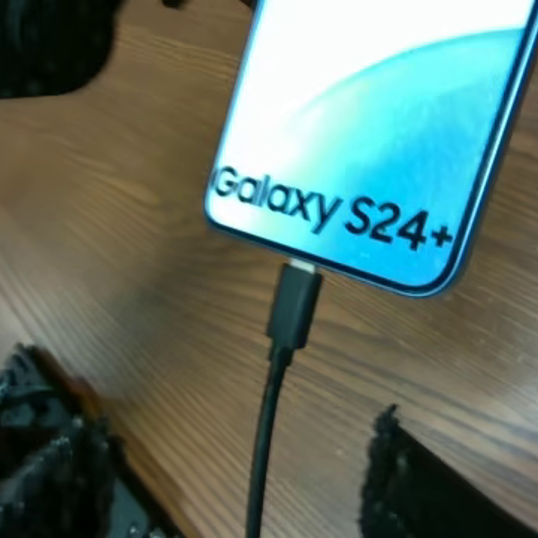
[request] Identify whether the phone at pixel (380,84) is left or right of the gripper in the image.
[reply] right
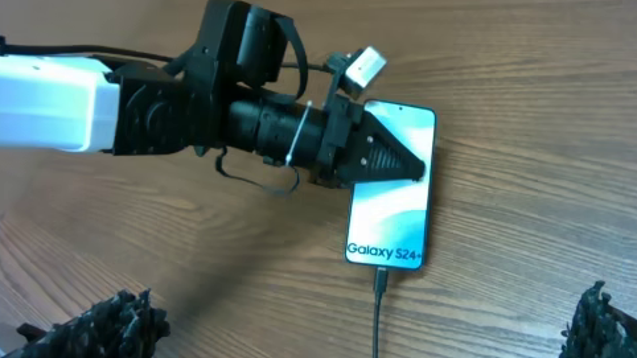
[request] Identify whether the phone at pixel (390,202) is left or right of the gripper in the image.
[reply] right
